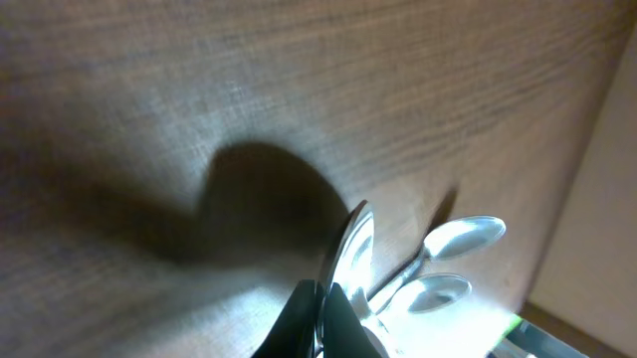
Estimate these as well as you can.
Q1. Is the camera more than 56 centimeters away from the spot at pixel (600, 161)? Write 1 for yes and 0 for no.
A1. 0

Q2. Estimate the camera's range to the spot at pixel (153, 80). Answer in cm.
A2. The distance between the lens and the spot at pixel (153, 80) is 6.0 centimeters.

Q3. how far away is the spot at pixel (559, 102) from the spot at pixel (600, 161)
Answer in cm.
A3. Straight-line distance, the spot at pixel (600, 161) to the spot at pixel (559, 102): 19.3 centimeters.

Q4. The spot at pixel (438, 98) — depth? Answer in cm.
A4. The spot at pixel (438, 98) sits 12.6 centimeters from the camera.

Q5. closest to cam between the spot at pixel (617, 272) and the spot at pixel (228, 248)?
A5. Of the two, the spot at pixel (617, 272) and the spot at pixel (228, 248), the one nearest the camera is the spot at pixel (228, 248).

Q6. From where this photo was taken, how far away is the spot at pixel (247, 319)? Answer in cm.
A6. The range from the camera to the spot at pixel (247, 319) is 9.8 centimeters.

Q7. depth from camera for the spot at pixel (559, 102)
Answer in cm.
A7. The camera is separated from the spot at pixel (559, 102) by 23.4 centimeters.

